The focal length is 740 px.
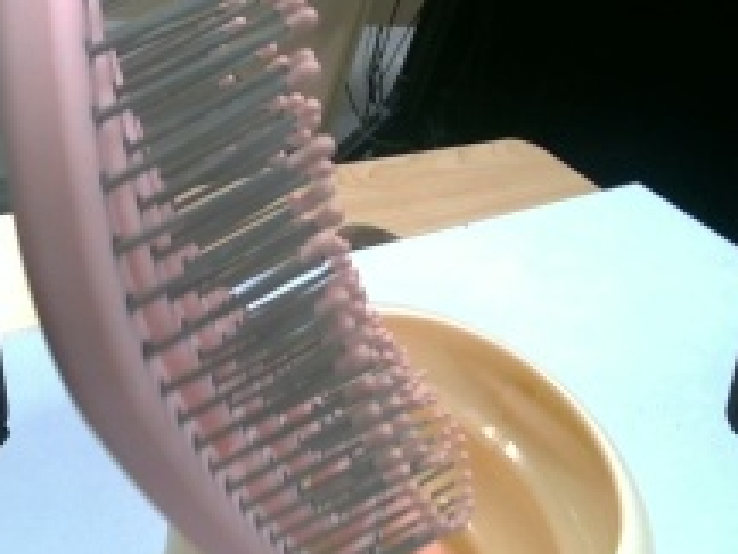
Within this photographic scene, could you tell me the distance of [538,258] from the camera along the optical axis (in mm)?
444

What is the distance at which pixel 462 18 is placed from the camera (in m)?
1.415

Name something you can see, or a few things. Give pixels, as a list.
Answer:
- pink hairbrush [213,282]

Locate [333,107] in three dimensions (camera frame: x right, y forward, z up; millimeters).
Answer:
(-99, 1949, 445)

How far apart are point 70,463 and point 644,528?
6.87 inches

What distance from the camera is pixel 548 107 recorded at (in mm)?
1304

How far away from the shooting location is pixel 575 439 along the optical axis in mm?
181

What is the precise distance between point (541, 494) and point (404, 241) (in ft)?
0.794

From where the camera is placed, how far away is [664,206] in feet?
1.810

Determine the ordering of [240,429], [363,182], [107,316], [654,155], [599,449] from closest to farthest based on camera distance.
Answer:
[107,316]
[240,429]
[599,449]
[363,182]
[654,155]

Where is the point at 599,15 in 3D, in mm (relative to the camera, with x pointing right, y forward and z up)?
(354, 1190, 407)

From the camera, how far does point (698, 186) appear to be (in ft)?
3.692

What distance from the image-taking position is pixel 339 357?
84mm

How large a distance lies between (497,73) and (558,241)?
0.983 meters

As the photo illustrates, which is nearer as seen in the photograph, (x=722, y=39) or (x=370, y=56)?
(x=722, y=39)

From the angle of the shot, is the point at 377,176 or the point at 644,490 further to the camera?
the point at 377,176

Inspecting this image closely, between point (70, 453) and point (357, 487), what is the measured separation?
0.178 meters

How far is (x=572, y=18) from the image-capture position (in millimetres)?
1227
